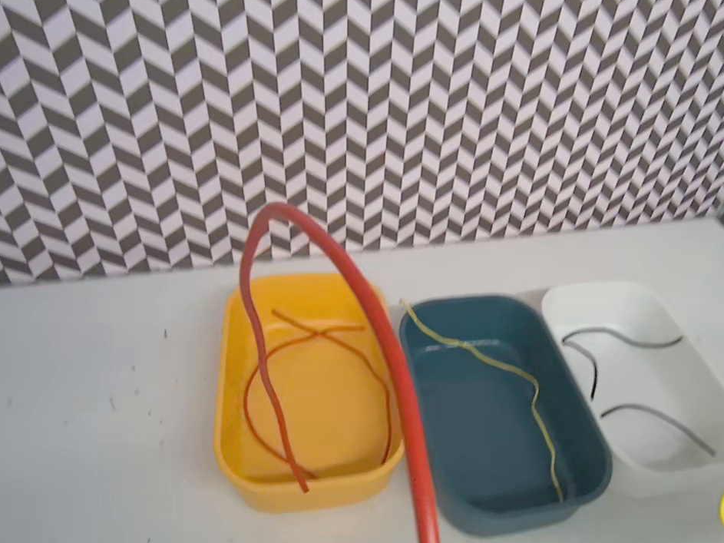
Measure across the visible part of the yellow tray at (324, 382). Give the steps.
Actual span ≈ 25.7 cm
Opposite edges: (293, 275), (314, 508)
Span in the image = √((314 − 293)² + (508 − 275)²) = 234 px
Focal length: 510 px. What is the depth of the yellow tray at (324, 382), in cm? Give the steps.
Depth = focal length × actual span ÷ span in the image = 510 × 25.7 ÷ 234 = 56.0 cm
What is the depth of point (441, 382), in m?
0.590
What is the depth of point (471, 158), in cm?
70.3
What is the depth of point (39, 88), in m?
0.509
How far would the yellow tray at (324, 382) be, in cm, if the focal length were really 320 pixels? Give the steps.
Depth = focal length × actual span ÷ span in the image = 320 × 25.7 ÷ 234 = 35.1 cm
